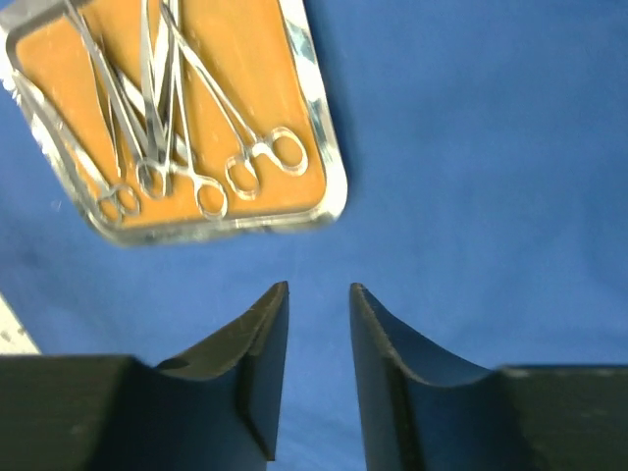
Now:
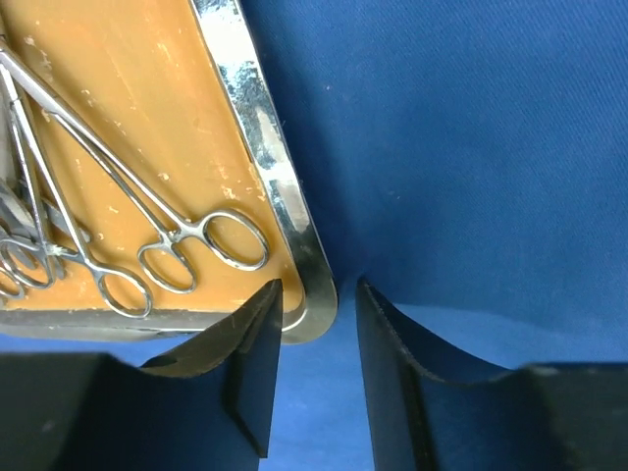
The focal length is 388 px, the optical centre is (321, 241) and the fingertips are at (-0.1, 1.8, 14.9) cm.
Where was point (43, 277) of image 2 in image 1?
[157, 193]
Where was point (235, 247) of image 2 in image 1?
[286, 157]
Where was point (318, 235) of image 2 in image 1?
[337, 145]
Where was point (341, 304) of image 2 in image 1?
[350, 197]
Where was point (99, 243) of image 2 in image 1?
[202, 161]
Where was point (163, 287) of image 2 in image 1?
[237, 193]
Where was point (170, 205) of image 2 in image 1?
[250, 126]
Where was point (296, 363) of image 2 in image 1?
[316, 249]
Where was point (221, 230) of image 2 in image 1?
[279, 144]
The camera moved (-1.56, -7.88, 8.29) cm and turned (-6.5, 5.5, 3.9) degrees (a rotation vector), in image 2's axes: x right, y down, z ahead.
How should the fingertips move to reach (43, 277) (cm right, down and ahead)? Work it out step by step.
Same point in image 1: (157, 193)
Lens distortion: small
Without the rotation = (157, 193) rotated by (6.5, -5.5, -3.9) degrees = (103, 158)
Parallax in y = 158 - 277 = -119 px
Pixels from centre = 158 - 241 = -83 px
Depth = (focal length * move down - pixels from centre * move ahead) / parallax = (388 * (-7.88) - (-83) * 8.29) / (-119) = (-3057.44 - (-688.07)) / (-119) = -2369.37 / (-119) = 19.9 cm
Right of the camera ~ -14.5 cm
Down from the camera ~ 1.9 cm
From the fingertips = (right, down, depth) - fingertips = (-14.5, 1.9, 19.9) - (-0.1, 1.8, 14.9) = (-14.4, 0.1, 5.0) cm
Is that point where the fingertips would close? no
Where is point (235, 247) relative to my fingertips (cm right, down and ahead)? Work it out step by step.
Same point in image 1: (286, 157)
Lens distortion: small
Without the rotation = (286, 157) rotated by (6.5, -5.5, -3.9) degrees = (239, 112)
Parallax in y = 112 - 247 = -135 px
Pixels from centre = 112 - 241 = -129 px
Depth = (focal length * move down - pixels from centre * move ahead) / parallax = (388 * (-7.88) - (-129) * 8.29) / (-135) = (-3057.44 - (-1069.41)) / (-135) = -1988.03 / (-135) = 14.7 cm
Right of the camera = (x - centre x) * depth / focal length = (235 - 321) * 14.7 / 388 = -3.3 cm
Down from the camera = (y - centre y) * depth / focal length = (247 - 241) * 14.7 / 388 = 0.2 cm
From the fingertips = (right, down, depth) - fingertips = (-3.3, 0.2, 14.7) - (-0.1, 1.8, 14.9) = (-3.2, -1.6, -0.2) cm
Is that point where the fingertips would close? maybe
